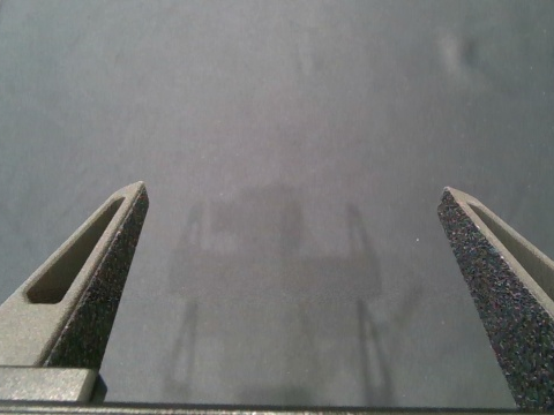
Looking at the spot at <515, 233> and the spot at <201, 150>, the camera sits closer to the spot at <515, 233>.
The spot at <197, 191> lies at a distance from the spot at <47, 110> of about 14.8 centimetres.
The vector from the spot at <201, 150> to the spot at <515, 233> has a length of 22.4 centimetres.
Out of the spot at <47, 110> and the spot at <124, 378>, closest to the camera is the spot at <124, 378>.
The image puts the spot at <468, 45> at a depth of 33.4 centimetres.
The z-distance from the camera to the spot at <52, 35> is 32.9 centimetres.
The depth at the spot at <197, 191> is 26.9 centimetres.
